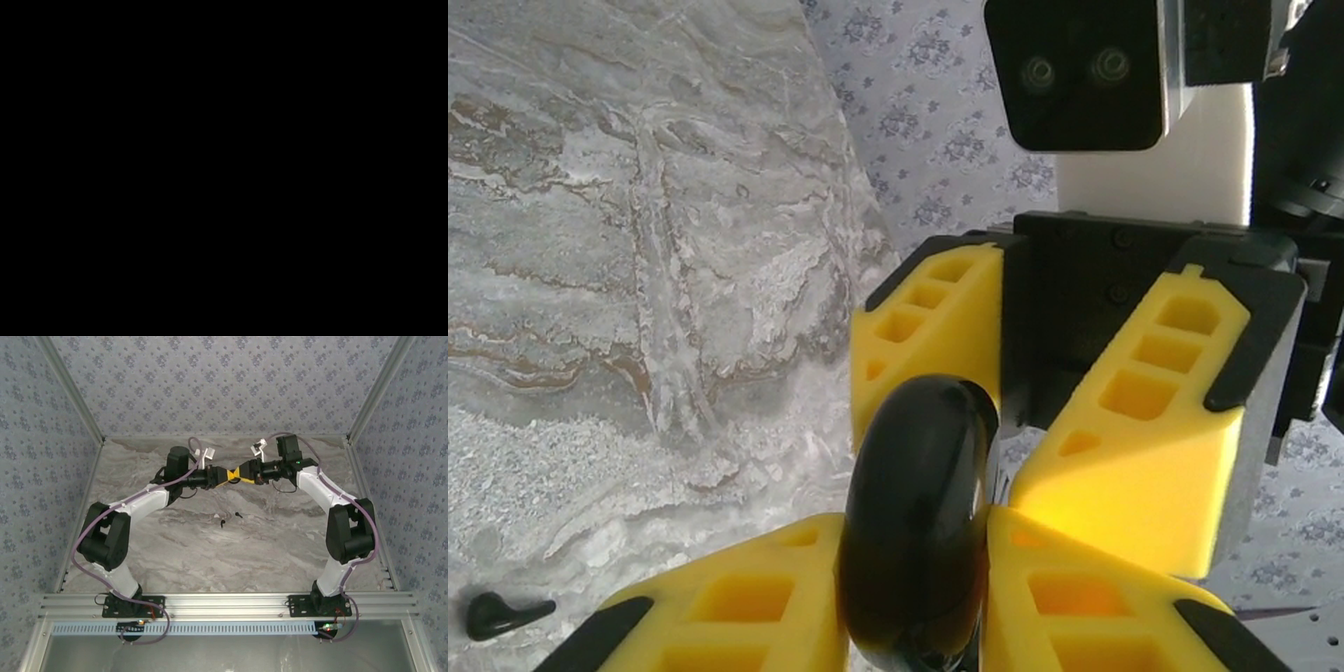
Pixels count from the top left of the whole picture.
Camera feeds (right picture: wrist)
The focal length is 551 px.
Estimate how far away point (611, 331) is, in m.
0.289
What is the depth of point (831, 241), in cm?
51.2
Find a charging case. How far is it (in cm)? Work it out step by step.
Pixel: (917, 449)
Edge pixels: (846, 513), (985, 527)
Apparent size = √((985 − 846)² + (527 − 513)²) = 140 px
Real size ≈ 1.9 cm
Depth = focal length × real size / apparent size = 551 × 1.9 / 140 = 7.5 cm
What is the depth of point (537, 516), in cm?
23.5
